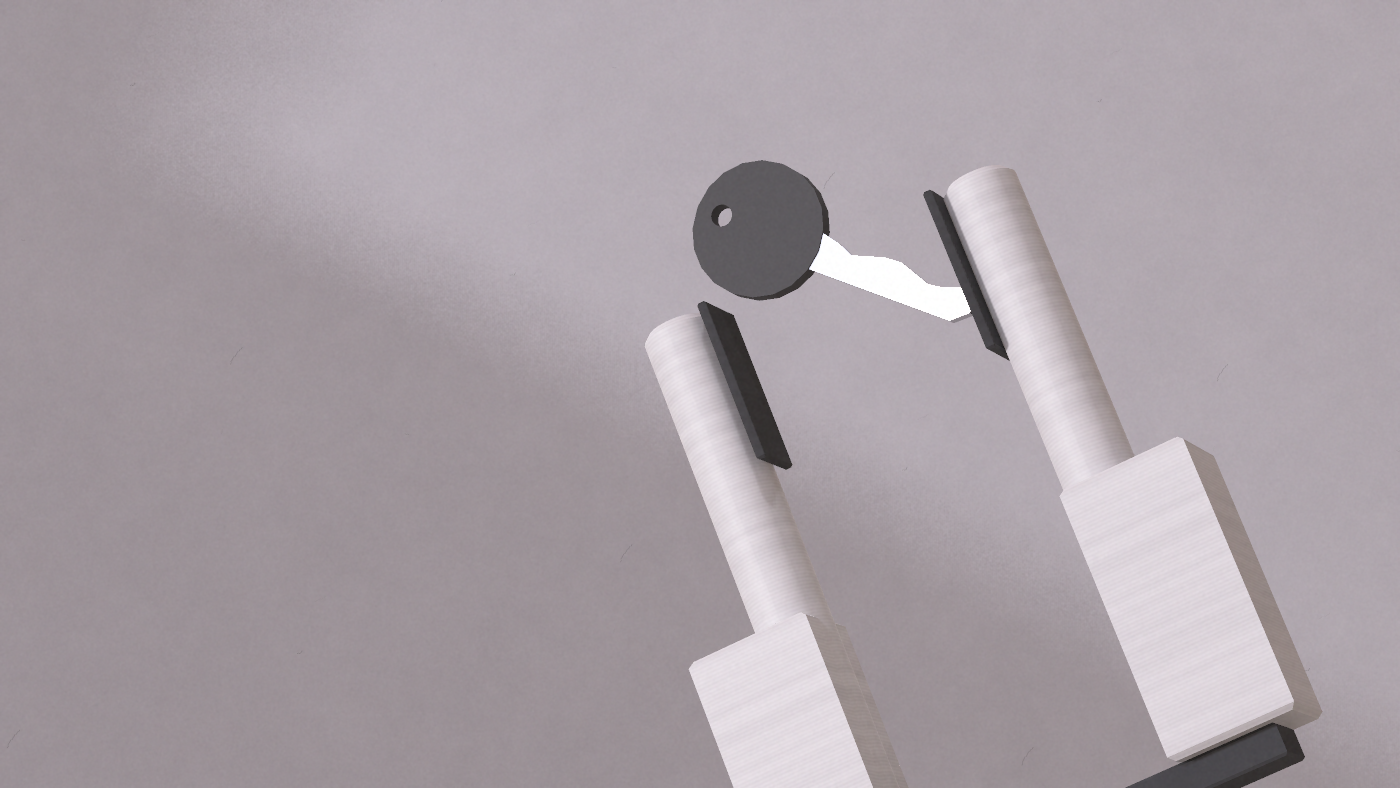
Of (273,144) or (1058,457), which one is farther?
(273,144)

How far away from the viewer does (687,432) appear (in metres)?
0.747

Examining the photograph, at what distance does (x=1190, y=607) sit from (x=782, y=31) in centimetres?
115.2

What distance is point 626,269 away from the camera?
180.6cm

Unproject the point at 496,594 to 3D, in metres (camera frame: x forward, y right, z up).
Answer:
(1.764, -0.085, -0.084)

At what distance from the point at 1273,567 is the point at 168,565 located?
465mm

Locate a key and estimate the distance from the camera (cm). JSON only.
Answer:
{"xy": [795, 244], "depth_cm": 75.0}

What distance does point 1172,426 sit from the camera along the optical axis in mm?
1786

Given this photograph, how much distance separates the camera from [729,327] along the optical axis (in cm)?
75.5

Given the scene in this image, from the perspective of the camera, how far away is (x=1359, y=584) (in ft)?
5.794

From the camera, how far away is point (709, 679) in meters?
0.733

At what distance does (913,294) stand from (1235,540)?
0.074 metres

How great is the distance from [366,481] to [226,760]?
0.132 metres

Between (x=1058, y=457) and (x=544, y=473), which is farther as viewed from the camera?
(x=544, y=473)

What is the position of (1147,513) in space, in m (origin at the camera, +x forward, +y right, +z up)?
(0.709, 0.076, -0.020)

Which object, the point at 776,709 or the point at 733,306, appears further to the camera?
the point at 733,306

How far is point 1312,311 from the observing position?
1.802m

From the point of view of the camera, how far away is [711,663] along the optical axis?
73.4 centimetres
